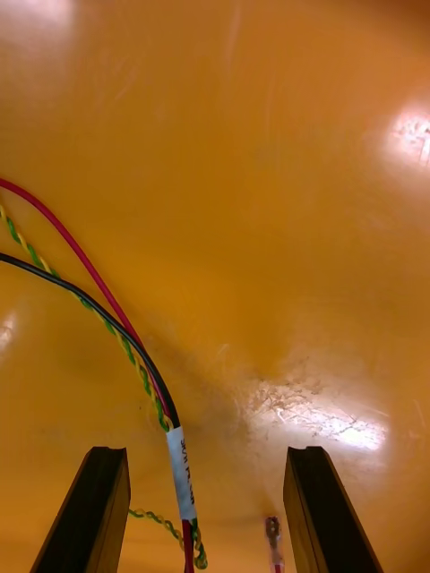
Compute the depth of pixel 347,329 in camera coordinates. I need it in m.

About 0.112 m

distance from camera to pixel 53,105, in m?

About 0.085 m

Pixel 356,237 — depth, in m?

About 0.099 m

